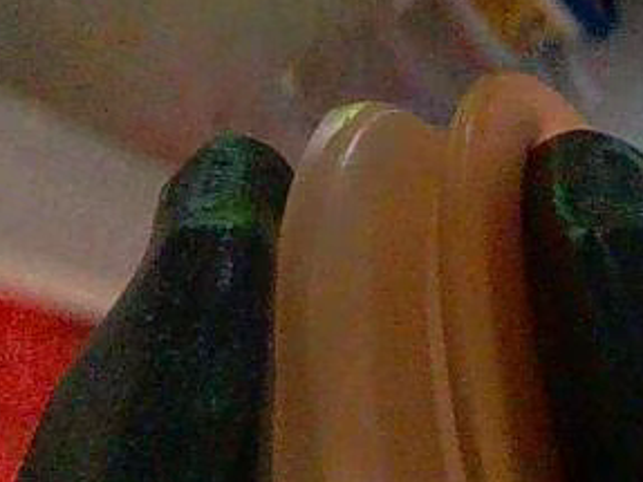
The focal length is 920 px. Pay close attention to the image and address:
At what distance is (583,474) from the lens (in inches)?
2.63

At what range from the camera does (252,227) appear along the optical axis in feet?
0.265

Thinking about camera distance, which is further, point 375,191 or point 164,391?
point 375,191

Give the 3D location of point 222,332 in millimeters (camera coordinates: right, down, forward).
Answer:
(-7, 7, 68)

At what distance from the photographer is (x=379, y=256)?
0.081 metres

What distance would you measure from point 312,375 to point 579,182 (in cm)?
3.2

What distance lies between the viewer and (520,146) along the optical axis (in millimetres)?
97

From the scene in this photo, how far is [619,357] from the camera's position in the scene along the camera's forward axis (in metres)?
0.066

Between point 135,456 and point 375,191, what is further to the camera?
point 375,191

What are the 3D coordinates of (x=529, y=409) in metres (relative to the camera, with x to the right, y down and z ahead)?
(0.016, 0.013, 0.073)

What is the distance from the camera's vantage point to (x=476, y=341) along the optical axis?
7.5 cm

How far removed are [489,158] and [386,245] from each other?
0.056 feet

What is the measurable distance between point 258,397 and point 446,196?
30 millimetres

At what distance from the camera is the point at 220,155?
0.297ft

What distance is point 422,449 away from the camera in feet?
0.231

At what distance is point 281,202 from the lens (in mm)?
88

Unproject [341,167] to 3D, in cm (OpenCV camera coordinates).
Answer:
(0.2, -0.7, 8.9)

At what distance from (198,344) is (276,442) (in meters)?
0.011
